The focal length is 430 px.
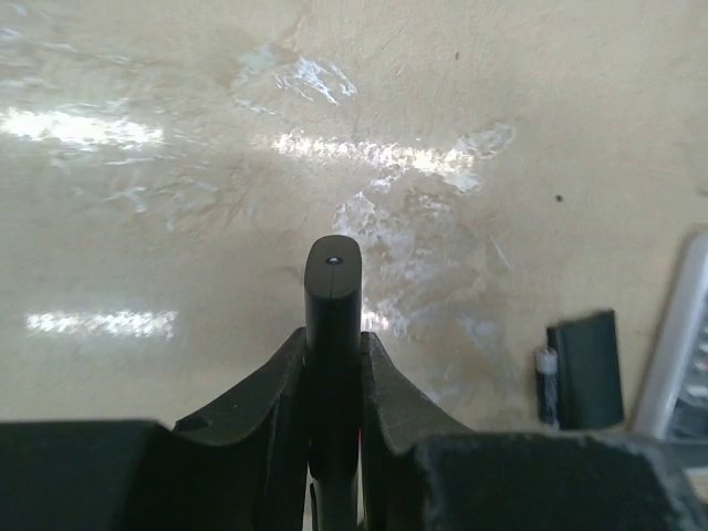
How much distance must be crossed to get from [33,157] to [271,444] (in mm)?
142

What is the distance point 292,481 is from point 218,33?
151mm

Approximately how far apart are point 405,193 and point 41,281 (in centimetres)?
14.5

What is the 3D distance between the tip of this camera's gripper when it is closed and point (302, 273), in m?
0.042

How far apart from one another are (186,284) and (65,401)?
6.6cm

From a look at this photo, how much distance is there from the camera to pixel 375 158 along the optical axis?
17.8 centimetres

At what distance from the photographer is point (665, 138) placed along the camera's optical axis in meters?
0.209

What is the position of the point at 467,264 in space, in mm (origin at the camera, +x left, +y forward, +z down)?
(-49, 197, -2)

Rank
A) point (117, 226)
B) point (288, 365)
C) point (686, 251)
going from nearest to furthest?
point (288, 365) < point (117, 226) < point (686, 251)

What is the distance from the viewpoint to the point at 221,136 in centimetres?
16.3

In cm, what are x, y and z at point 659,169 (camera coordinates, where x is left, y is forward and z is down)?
(-14.9, 21.2, -4.9)

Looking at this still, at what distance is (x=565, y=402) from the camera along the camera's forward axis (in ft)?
0.709

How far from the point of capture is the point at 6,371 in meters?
0.161

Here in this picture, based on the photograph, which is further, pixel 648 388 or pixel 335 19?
pixel 648 388

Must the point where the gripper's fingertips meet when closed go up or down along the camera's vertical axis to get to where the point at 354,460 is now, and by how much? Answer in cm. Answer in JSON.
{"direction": "down", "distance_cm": 2.9}

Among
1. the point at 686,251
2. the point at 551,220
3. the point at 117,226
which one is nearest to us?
the point at 117,226

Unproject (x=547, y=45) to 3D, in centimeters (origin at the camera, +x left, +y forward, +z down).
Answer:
(-8.1, 18.6, -9.7)

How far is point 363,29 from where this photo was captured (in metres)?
0.167

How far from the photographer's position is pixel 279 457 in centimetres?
8.6

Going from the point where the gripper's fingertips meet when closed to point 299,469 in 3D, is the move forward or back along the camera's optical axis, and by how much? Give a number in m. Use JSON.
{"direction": "back", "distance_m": 0.033}

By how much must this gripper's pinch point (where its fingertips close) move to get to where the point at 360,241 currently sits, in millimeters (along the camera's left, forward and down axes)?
(-8, 35, -36)

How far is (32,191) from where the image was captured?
15.2 cm

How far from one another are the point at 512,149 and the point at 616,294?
9.7 cm

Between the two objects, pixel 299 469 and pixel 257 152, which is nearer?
pixel 299 469

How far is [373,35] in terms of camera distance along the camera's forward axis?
0.553 ft

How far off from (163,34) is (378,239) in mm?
111

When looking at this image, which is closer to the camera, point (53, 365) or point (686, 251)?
point (53, 365)
